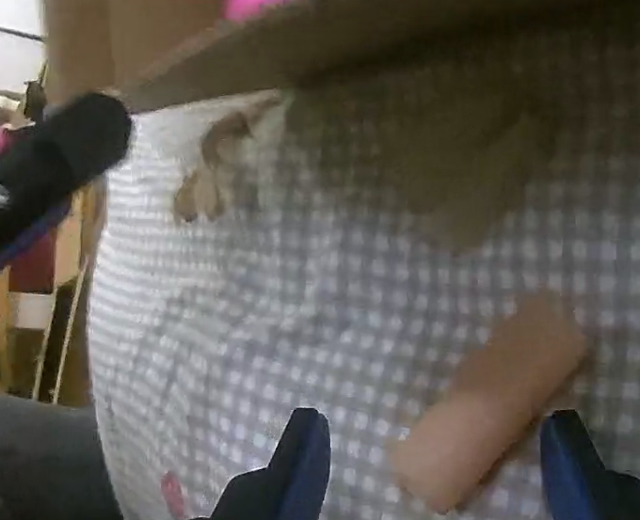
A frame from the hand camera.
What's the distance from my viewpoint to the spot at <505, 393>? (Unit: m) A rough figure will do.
0.12
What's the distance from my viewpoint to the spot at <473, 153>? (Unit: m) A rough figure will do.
0.15
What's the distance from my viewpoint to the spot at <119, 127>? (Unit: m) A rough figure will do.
0.13
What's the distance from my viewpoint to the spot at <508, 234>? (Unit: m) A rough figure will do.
0.14
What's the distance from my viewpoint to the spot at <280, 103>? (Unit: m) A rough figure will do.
0.22
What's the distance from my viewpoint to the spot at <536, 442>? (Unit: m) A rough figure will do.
0.11
